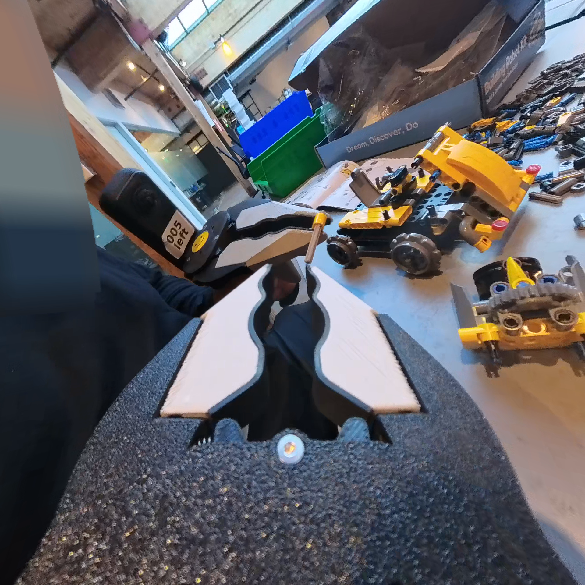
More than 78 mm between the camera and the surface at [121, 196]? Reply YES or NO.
YES
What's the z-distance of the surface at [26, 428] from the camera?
130 mm
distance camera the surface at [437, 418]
62 mm
